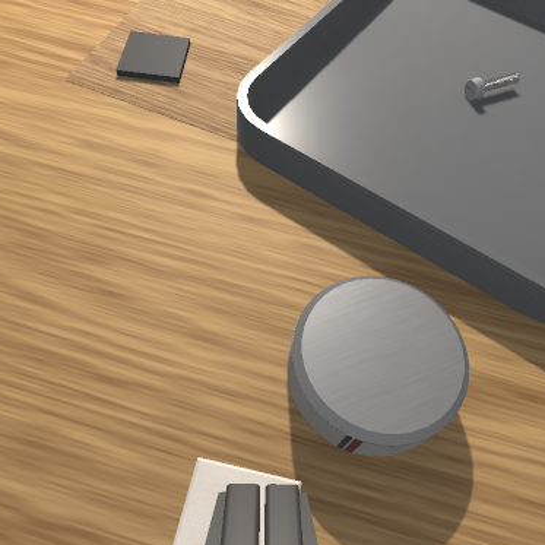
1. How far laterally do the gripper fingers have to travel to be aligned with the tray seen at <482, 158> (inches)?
5.8in to the right.
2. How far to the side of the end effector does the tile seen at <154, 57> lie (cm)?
8.3cm to the left.
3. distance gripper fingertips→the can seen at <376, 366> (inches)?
5.6in.
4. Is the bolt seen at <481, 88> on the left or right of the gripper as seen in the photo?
Right.
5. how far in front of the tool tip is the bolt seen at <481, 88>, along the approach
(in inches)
12.2in.
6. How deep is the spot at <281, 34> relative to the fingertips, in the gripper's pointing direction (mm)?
370mm.
